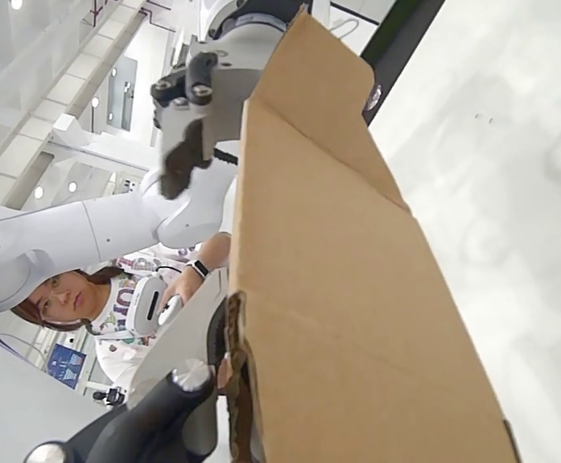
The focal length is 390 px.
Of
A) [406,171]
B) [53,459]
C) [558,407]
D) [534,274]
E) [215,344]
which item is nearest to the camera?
[53,459]

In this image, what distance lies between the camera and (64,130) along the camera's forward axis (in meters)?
5.566

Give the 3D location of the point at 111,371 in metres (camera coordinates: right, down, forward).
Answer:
(-0.448, 0.363, 0.939)

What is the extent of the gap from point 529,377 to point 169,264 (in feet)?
2.824

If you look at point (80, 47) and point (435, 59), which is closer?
point (435, 59)

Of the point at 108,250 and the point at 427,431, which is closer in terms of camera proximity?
the point at 427,431

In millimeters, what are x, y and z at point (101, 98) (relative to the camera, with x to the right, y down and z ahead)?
(-2969, -2195, 6162)

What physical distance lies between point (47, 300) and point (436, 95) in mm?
877

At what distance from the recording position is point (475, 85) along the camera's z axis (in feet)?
1.272

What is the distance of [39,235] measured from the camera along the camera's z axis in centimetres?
45.1

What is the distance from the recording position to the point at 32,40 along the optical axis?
18.227ft

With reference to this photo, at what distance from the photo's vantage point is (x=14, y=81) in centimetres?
533.2

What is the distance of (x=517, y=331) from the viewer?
0.898ft

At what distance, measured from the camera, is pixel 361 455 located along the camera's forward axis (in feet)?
0.211

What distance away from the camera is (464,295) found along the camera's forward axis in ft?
1.082

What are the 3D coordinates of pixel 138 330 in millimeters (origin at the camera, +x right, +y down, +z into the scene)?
(-354, 239, 895)

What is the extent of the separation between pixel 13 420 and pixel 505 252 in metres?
0.457

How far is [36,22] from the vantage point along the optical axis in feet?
18.358

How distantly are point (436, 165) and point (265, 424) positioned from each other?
40.3cm

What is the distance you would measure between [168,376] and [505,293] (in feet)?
0.944

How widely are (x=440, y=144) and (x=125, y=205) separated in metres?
0.393

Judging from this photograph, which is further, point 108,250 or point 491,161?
point 108,250

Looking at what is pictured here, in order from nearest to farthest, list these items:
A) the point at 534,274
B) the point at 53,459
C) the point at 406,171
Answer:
the point at 53,459 → the point at 534,274 → the point at 406,171
